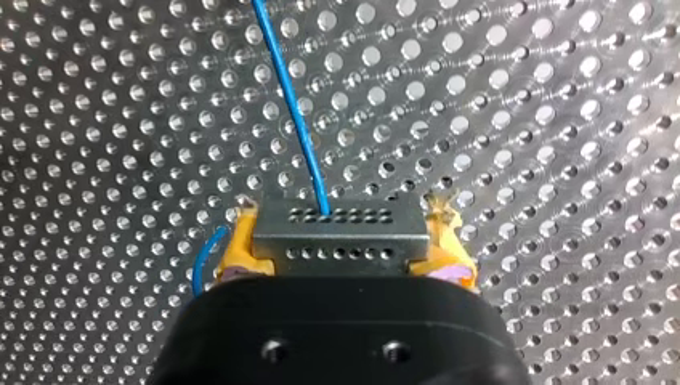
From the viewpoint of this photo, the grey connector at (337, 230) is 12.0 centimetres away.
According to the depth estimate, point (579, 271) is 25.3 centimetres from the camera.
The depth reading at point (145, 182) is 29.8 centimetres.
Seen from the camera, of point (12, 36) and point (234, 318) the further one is point (12, 36).
